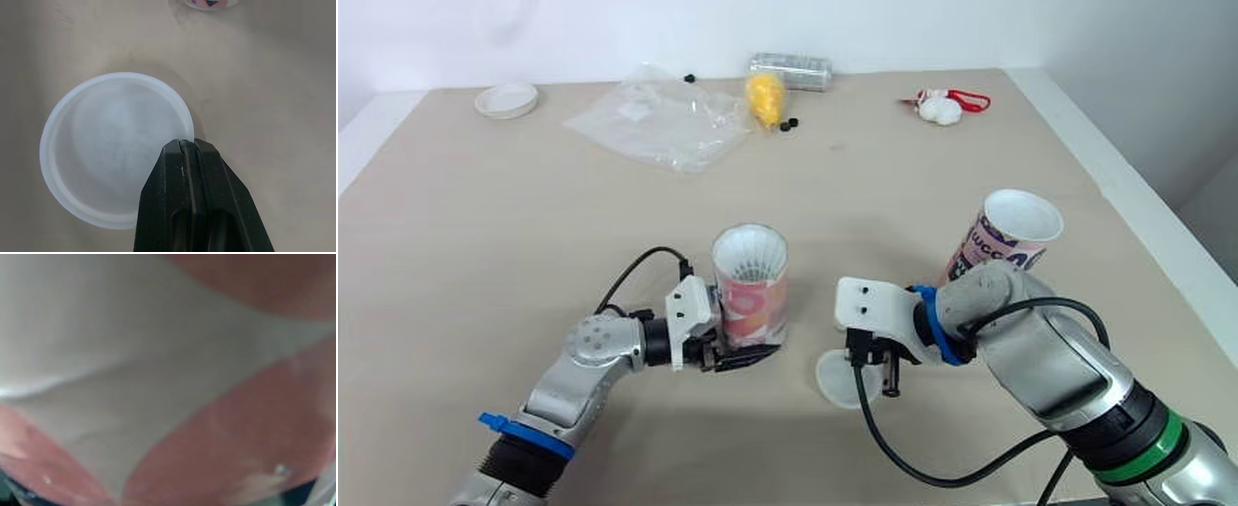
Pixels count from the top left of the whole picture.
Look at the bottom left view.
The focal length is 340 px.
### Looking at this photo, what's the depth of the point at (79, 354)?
0.05 metres.

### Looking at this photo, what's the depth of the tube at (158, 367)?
0.05 metres.

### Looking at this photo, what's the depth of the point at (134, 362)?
0.05 metres.

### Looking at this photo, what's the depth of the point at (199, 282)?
0.05 metres.

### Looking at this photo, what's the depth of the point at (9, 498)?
0.06 metres.

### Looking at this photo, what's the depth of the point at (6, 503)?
0.06 metres.

